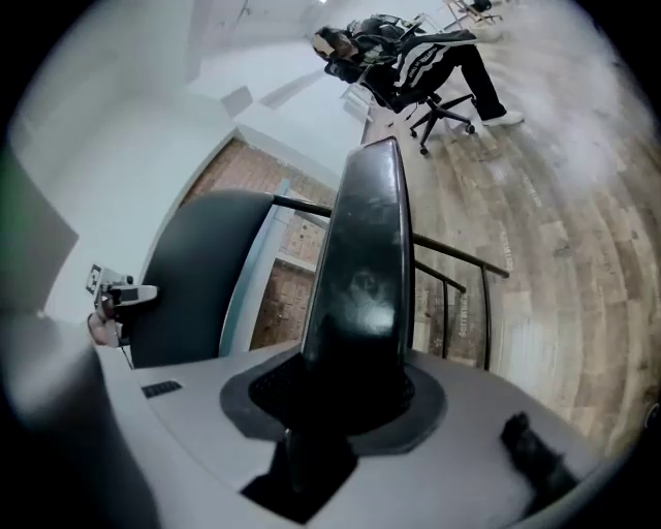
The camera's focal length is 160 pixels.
Input: what depth is the point at (244,152) at
Output: approximately 3.8 feet
Input: what depth is the point at (348,123) at
Output: approximately 7.1 feet
Input: what depth is the point at (295,276) at
Output: approximately 3.9 feet
Input: what depth is the point at (284,271) at
Output: approximately 3.8 feet
